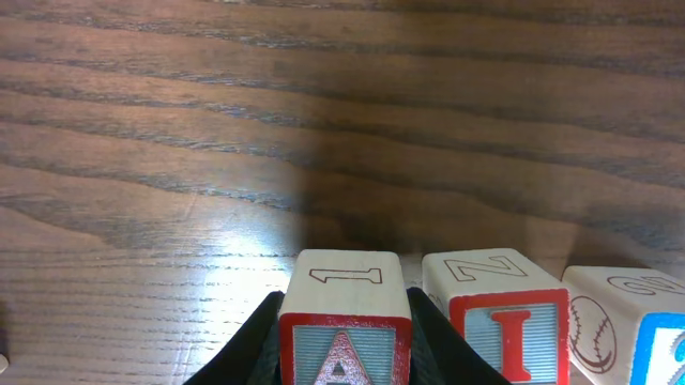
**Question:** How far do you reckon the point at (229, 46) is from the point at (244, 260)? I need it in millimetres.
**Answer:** 68

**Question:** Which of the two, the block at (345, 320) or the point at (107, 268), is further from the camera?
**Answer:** point at (107, 268)

